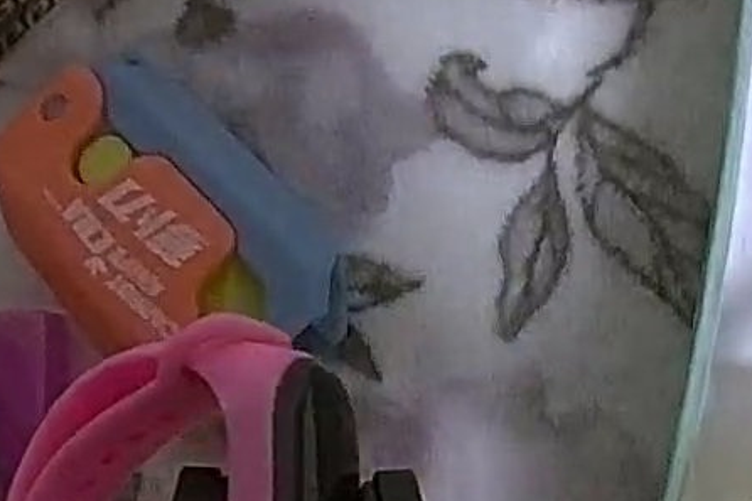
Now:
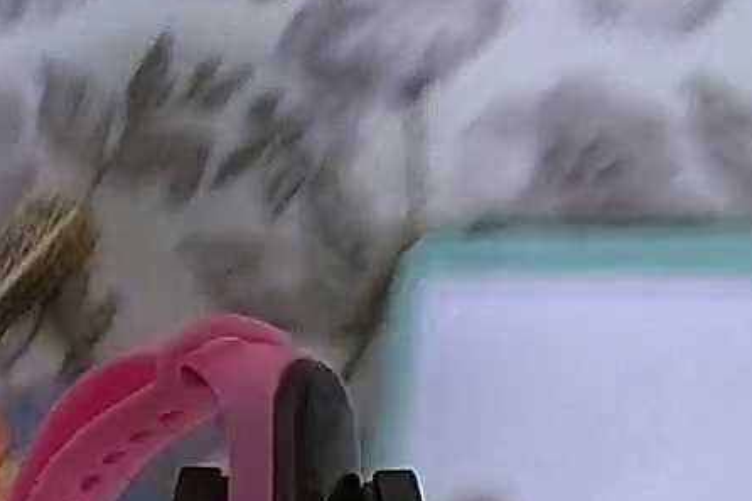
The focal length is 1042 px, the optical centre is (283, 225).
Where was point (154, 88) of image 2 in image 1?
out of view
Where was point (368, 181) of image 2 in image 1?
out of view
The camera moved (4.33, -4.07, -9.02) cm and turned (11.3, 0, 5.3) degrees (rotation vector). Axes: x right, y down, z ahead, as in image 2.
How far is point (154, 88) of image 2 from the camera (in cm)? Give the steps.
In image 1: out of view, so can't triangulate
Depth ~ 34.4 cm
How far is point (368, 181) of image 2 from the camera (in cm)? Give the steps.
In image 1: out of view, so can't triangulate
Depth ~ 29.8 cm
